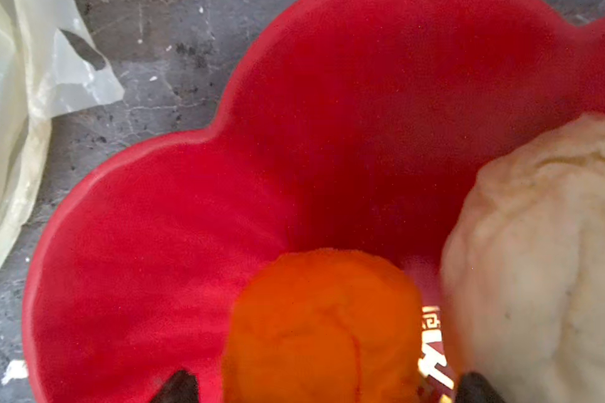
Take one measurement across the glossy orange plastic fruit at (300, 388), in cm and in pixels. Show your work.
Real size ≈ 4.6 cm
Edge pixels: (221, 391), (421, 385)
Size in the image = sqrt((421 - 221)^2 + (391 - 385)^2) = 200 px
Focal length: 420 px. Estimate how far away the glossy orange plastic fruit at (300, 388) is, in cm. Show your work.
Depth = focal length * real size / size in the image = 420 * 4.6 / 200 = 9.7 cm
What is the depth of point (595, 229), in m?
0.093
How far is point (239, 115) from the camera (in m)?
0.103
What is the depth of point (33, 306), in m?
0.108
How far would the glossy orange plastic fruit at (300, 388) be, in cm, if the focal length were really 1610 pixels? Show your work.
Depth = focal length * real size / size in the image = 1610 * 4.6 / 200 = 37.0 cm
